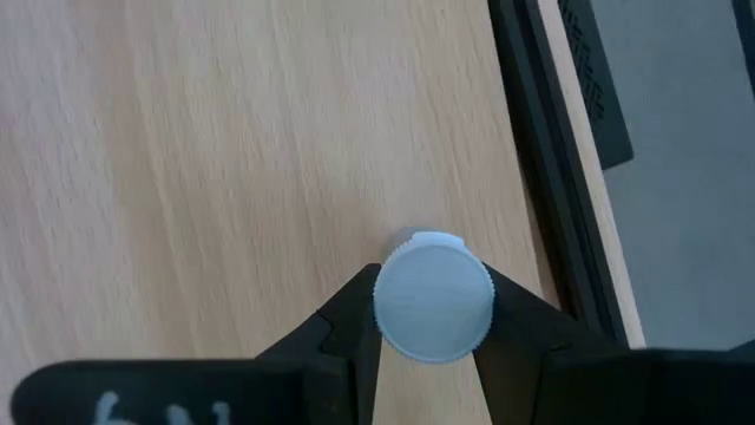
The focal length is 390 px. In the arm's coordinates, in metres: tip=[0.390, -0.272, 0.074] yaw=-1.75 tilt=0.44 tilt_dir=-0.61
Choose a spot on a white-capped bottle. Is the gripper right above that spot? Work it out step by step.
White-capped bottle: pixel (433, 296)
Going straight down, the gripper lands at: (421, 279)
Offset right in the image: about -0.005 m, after correcting for the viewing angle (in raw pixels, the point is right of the landing spot)
Offset up in the image: about -0.001 m
Image right, in the arm's axes = (cos(yaw), sin(yaw)) = (cos(-1.75), sin(-1.75)) = (-0.178, -0.984)
Image up, in the arm's axes = (-sin(yaw), cos(yaw)) = (0.984, -0.178)
Move = offset right * image right + offset up * image up = -0.005 * (-0.178, -0.984) + (-0.001) * (0.984, -0.178) = (0.000, 0.005) m
New position = tip + move = (0.390, -0.272) + (0.000, 0.005) = (0.390, -0.267) m
Length of the move = sqrt(0.000^2 + 0.005^2) = 0.005 m
Lined up (within 0.02 m)? 0.005 < 0.02, so yes
